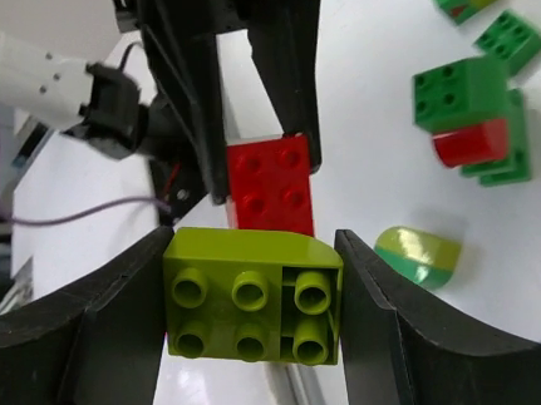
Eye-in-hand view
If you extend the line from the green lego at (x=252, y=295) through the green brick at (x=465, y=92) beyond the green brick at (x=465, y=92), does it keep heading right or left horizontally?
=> right
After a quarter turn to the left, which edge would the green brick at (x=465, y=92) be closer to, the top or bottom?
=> top
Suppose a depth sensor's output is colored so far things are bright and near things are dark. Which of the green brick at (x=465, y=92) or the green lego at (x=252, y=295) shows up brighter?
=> the green brick
